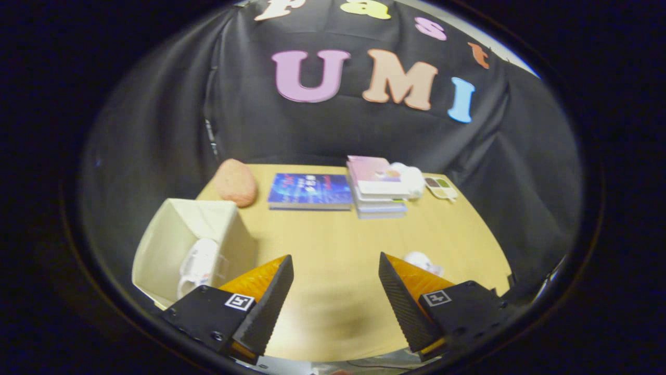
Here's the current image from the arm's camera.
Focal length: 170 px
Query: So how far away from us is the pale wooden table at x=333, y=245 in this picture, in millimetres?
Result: The depth is 429 millimeters.
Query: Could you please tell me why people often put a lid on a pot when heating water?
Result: A lid keeps the heat in, so the water boils sooner.
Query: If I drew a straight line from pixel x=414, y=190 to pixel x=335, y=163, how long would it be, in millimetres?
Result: Best guess: 453 millimeters.
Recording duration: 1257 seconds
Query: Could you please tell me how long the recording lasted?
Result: The recording lasted 1257 seconds.
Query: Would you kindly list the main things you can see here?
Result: A table, books, a cream bin, a pinkish lump, colourful letters, a dark cloth and a gripper
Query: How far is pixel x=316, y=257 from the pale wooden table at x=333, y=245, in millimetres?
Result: Roughly 60 millimeters.
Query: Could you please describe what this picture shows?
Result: A wide-angle view from a gripper shows a light wooden table with books, a cream bin and a few other items, in front of a dark cloth decorated with colourful letters.
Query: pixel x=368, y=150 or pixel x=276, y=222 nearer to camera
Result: Looks like pixel x=276, y=222.
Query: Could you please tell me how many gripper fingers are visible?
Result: Two gripper fingers
